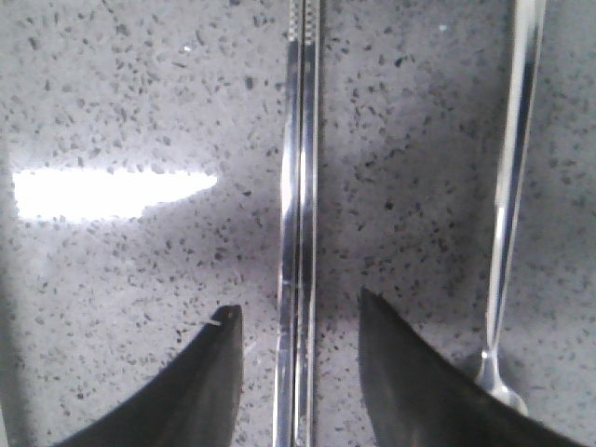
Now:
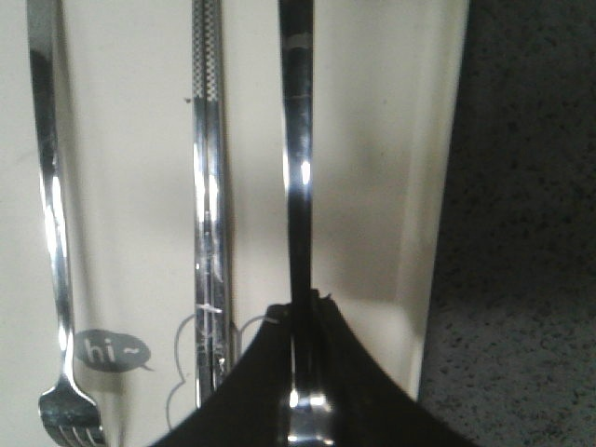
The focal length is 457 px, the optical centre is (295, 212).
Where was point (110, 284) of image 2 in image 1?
out of view
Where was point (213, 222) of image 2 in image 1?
out of view
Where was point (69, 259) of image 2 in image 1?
out of view
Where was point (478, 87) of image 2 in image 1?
out of view
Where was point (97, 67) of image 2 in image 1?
out of view
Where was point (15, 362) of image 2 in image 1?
out of view
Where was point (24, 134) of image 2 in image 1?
out of view
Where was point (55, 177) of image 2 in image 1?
out of view
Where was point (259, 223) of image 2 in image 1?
out of view
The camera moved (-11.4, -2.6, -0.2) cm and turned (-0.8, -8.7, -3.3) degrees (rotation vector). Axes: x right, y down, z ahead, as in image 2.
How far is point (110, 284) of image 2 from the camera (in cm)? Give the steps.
In image 1: out of view, so can't triangulate
Estimated depth ≈ 16.9 cm
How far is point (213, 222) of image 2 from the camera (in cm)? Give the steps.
In image 1: out of view, so can't triangulate
Estimated depth ≈ 15.7 cm
